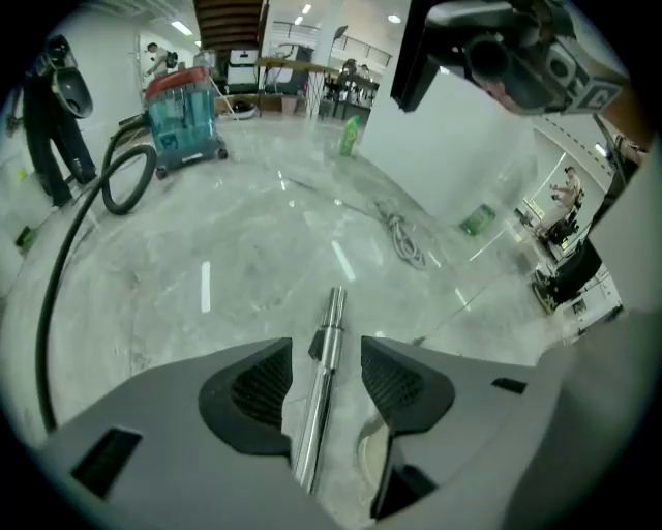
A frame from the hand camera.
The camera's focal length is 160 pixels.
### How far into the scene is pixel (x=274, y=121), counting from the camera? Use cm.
128.3cm

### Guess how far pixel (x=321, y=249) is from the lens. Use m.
0.355m

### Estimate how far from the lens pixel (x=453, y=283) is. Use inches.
15.3in

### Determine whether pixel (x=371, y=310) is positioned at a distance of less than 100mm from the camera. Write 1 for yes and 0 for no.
0

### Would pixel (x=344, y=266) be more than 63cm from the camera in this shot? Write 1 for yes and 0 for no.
0

